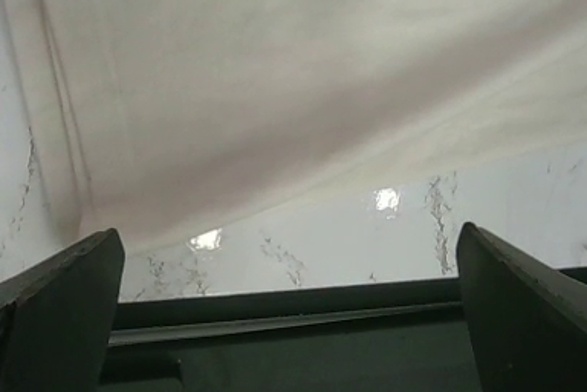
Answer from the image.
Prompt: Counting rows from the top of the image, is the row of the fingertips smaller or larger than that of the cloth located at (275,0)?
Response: larger

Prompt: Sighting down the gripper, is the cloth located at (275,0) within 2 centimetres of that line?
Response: no

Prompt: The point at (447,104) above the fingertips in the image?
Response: yes

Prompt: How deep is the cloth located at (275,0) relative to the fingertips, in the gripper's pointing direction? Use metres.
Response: 0.153 metres

